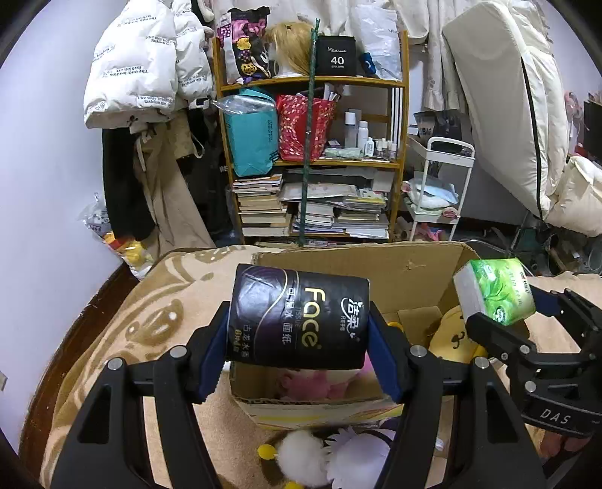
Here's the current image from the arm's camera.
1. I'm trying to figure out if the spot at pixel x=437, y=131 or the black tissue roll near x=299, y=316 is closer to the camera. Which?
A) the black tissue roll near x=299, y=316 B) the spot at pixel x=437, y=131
A
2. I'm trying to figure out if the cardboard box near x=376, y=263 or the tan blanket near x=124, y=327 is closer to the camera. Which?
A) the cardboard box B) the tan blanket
A
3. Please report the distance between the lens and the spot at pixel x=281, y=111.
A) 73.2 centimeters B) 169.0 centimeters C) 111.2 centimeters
A
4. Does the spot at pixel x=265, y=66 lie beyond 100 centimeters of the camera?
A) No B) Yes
A
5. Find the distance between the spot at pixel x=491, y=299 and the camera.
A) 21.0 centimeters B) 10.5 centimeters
B
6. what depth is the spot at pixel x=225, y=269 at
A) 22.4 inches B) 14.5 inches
B
